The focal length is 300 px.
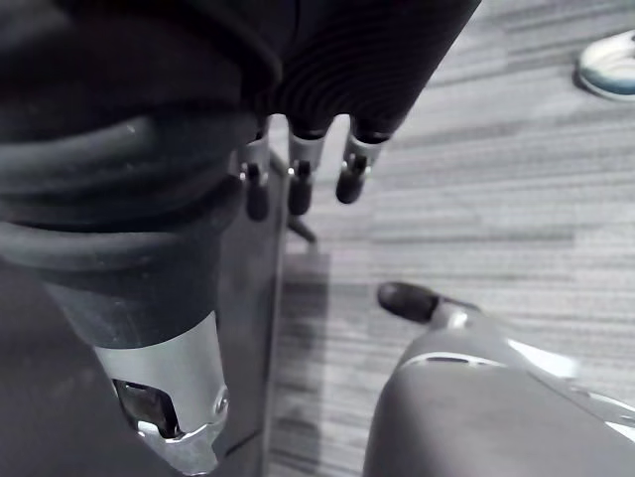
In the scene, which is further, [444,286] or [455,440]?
[444,286]

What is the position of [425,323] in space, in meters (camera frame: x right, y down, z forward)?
(0.221, 0.143, 0.574)

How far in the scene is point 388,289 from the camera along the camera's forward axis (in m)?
0.611

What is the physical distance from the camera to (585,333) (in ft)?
1.593

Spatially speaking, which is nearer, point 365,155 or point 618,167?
point 365,155

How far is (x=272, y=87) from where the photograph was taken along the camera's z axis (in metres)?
0.062

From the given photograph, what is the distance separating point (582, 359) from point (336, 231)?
0.486 metres

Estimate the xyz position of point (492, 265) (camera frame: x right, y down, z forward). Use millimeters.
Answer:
(335, 31, 548)

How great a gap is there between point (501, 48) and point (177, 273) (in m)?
0.806

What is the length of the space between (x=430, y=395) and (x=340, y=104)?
0.161 m

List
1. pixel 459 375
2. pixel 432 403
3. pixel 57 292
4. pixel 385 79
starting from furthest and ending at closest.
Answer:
pixel 459 375
pixel 432 403
pixel 385 79
pixel 57 292

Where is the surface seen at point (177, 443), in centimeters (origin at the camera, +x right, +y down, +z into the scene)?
(-4.8, 7.1, 10.9)

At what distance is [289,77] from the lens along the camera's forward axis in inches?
3.25

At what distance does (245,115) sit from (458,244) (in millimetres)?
596

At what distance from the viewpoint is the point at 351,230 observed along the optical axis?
0.668 metres

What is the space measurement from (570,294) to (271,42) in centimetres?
64.3

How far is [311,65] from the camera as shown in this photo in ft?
0.258

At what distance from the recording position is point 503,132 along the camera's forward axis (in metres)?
0.576

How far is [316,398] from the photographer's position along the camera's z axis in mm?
644

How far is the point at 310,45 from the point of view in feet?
0.238

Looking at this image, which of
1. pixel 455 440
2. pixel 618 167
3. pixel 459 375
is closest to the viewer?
pixel 455 440

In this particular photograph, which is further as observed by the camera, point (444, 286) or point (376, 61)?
point (444, 286)

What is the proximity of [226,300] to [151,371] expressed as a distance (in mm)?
313
